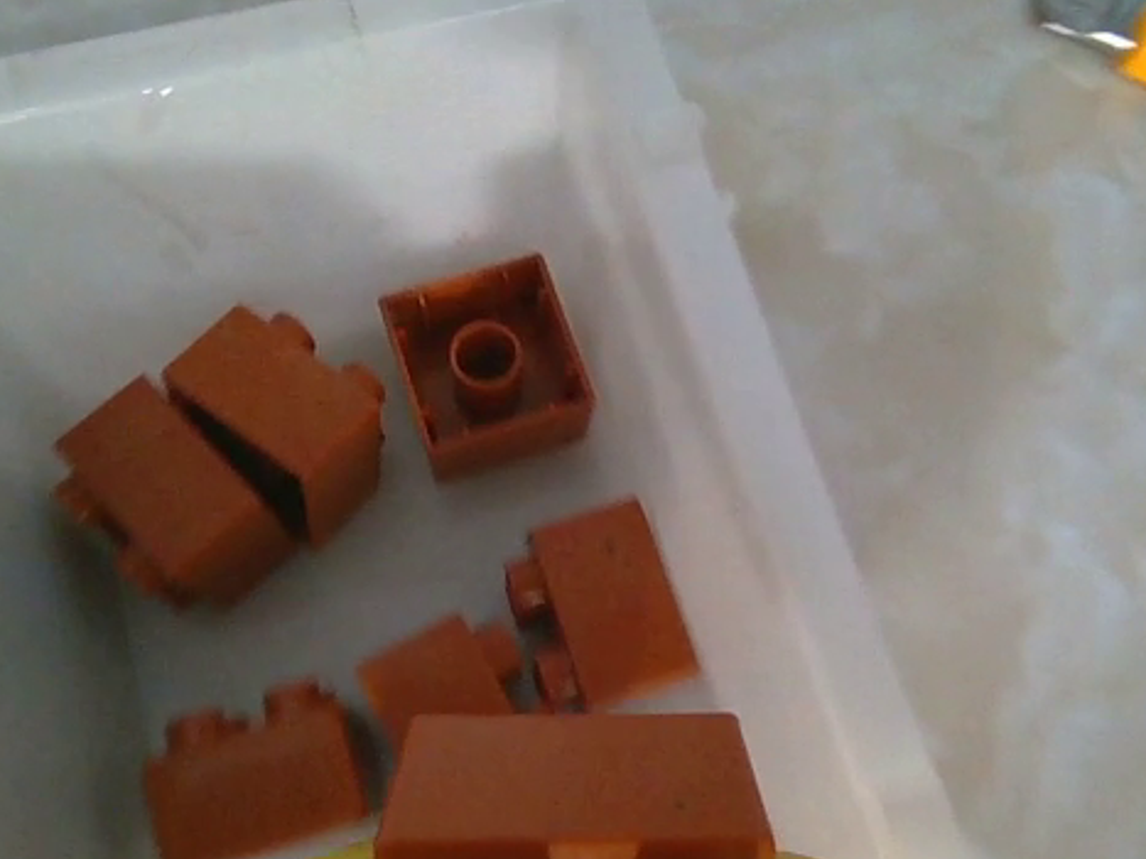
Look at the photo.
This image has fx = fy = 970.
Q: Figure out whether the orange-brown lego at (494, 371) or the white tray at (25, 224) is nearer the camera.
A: Of the white tray at (25, 224) and the orange-brown lego at (494, 371), the shallower in depth is the white tray.
